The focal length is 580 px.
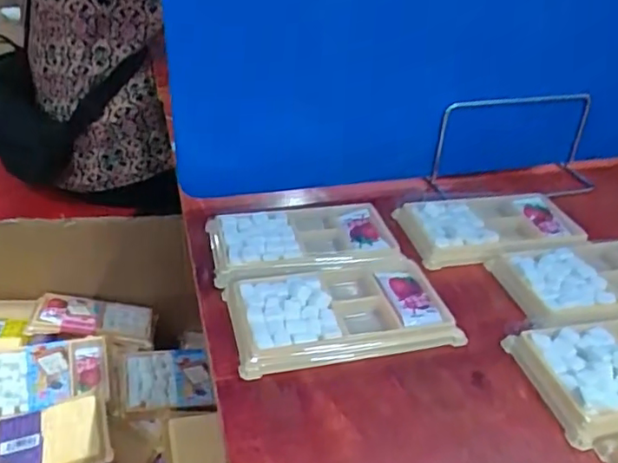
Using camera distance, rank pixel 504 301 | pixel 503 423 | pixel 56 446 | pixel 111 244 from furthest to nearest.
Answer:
pixel 111 244, pixel 56 446, pixel 504 301, pixel 503 423

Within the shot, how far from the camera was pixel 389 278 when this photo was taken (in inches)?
15.84

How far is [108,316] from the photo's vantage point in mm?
689

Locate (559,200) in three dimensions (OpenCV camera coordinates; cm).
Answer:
(22.2, -2.7, 51.8)

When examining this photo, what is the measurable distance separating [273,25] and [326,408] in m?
0.199

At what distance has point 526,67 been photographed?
490 mm

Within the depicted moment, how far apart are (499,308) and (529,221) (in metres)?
0.112

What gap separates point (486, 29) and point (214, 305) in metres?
0.278

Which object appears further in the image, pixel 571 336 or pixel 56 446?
pixel 56 446

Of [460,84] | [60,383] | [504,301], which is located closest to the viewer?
[504,301]

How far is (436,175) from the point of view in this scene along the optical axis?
54.5 centimetres

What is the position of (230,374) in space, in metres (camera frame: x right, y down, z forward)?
(-0.044, 0.081, 0.331)

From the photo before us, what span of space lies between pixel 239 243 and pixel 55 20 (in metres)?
0.542

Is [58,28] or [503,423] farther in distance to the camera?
[58,28]

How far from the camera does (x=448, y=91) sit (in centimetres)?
46.9

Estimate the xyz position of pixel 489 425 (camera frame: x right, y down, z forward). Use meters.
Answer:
(0.096, 0.103, 0.310)

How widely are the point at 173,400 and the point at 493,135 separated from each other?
1.380 ft

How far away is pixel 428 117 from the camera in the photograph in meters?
0.483

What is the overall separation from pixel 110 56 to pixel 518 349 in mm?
688

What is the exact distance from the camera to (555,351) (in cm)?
34.3

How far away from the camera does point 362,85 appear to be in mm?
396

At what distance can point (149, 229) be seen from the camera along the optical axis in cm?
65.9

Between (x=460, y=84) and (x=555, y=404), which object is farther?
(x=460, y=84)
